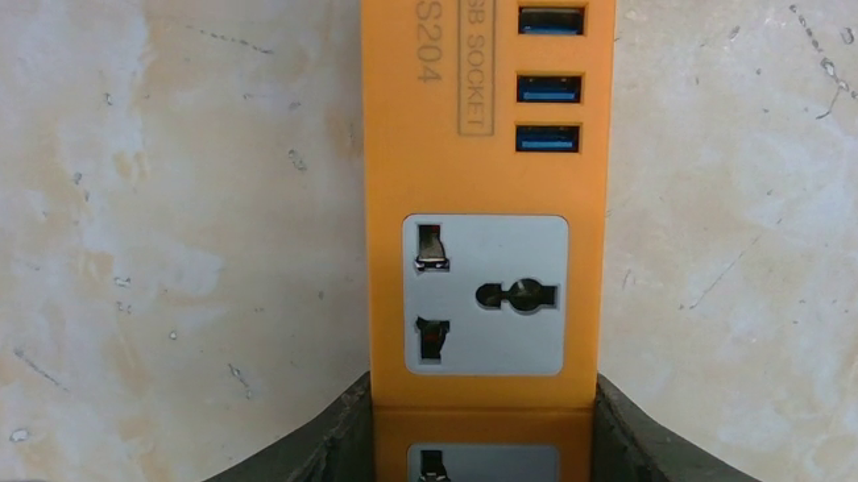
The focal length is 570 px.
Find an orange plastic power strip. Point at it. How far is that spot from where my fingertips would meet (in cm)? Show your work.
Where the fingertips would meet: at (486, 390), depth ≈ 14.9 cm
Orange plastic power strip: at (451, 49), depth ≈ 10.5 cm
Ahead = object depth - fingertip depth = 10.5 - 14.9 = -4.4 cm
Right of the fingertips ≈ -0.6 cm
Down from the fingertips ≈ -6.9 cm
Total distance = √(ahead² + right² + down²) = √((-4.4)² + (-0.6)² + (-6.9)²) = 8.2 cm
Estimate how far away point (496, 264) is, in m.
0.11
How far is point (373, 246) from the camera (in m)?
0.11
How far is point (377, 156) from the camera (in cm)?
11.0
